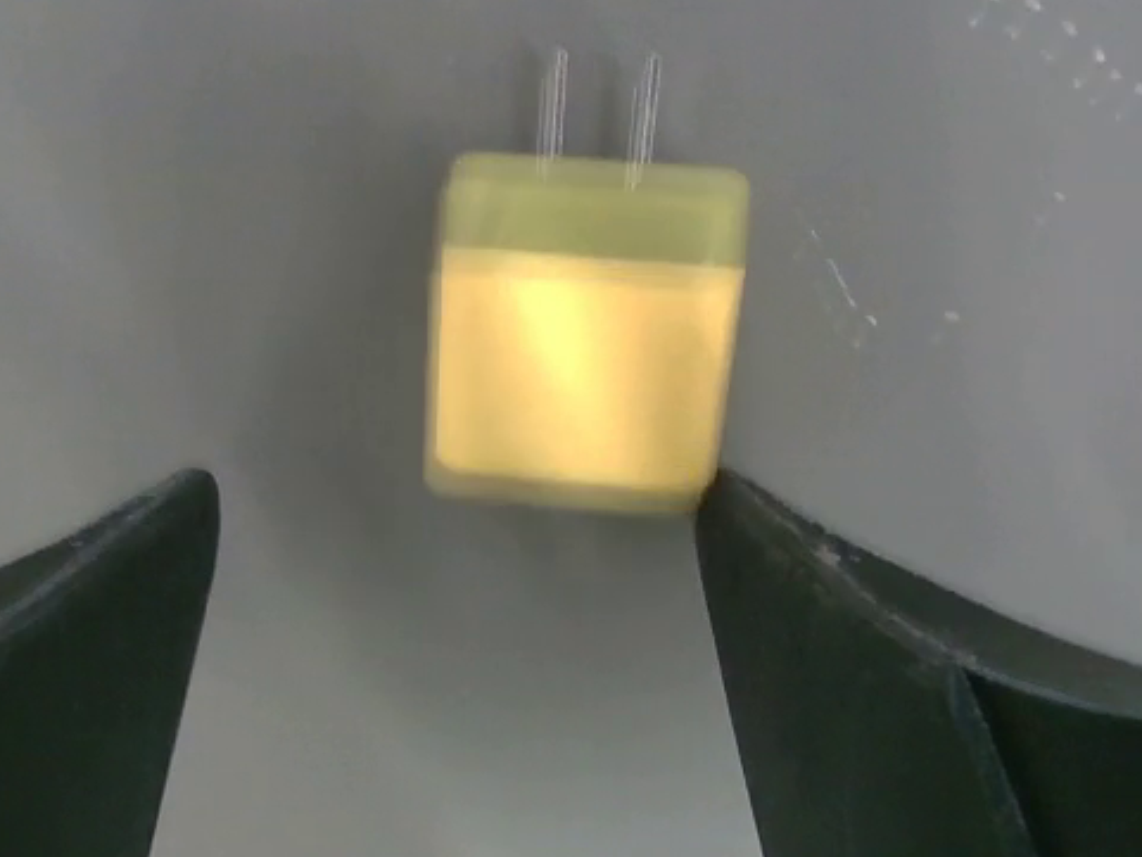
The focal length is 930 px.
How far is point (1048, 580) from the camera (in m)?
0.15
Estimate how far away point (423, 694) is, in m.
0.16
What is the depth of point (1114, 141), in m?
0.14
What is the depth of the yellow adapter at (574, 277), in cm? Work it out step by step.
Real size ≈ 4.2 cm
Edges: (435, 262), (742, 296)
Size in the image = √((742 - 435)² + (296 - 262)²) = 309 px
Depth = focal length × real size / size in the image = 930 × 4.2 / 309 = 12.6 cm
